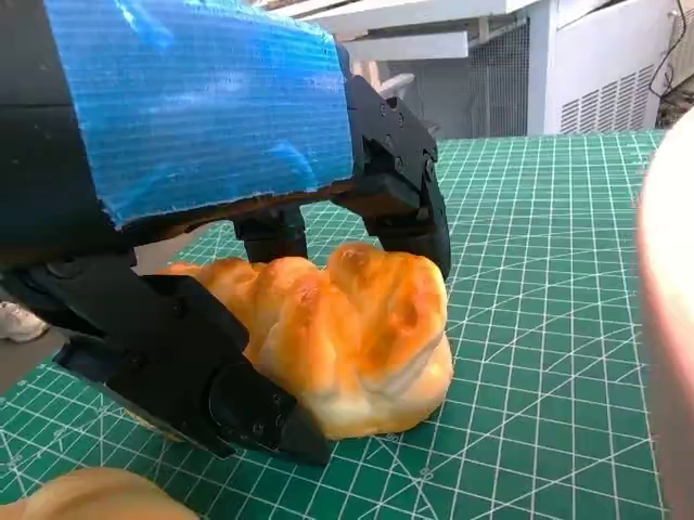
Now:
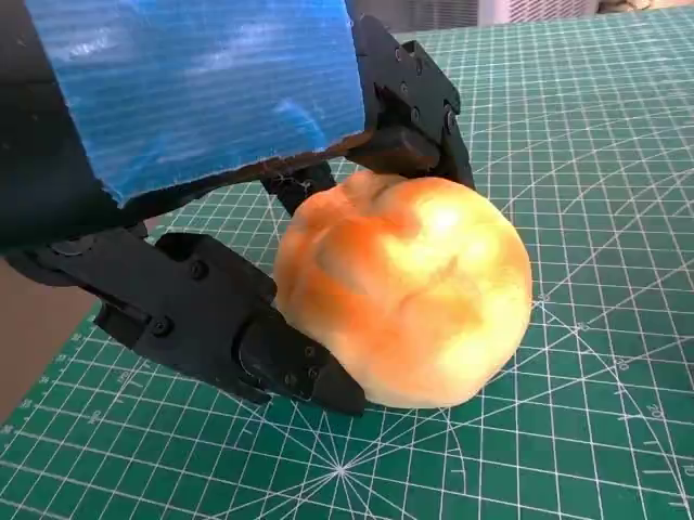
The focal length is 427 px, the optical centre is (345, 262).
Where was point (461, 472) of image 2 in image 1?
out of view
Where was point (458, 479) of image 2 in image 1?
out of view
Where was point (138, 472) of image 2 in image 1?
out of view
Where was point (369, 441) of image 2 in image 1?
out of view
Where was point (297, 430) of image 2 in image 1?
out of view
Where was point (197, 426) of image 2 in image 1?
out of view
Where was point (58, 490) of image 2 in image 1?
out of view
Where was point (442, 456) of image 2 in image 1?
out of view
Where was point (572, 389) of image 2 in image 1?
out of view
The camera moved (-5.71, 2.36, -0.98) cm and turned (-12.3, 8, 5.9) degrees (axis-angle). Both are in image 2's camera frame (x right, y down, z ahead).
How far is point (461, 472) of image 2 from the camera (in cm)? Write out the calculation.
Match in image 1: out of view, so can't triangulate
Depth by eye ≈ 17.7 cm
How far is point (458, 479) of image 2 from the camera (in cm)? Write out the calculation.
Match in image 1: out of view, so can't triangulate
Depth by eye ≈ 17.6 cm
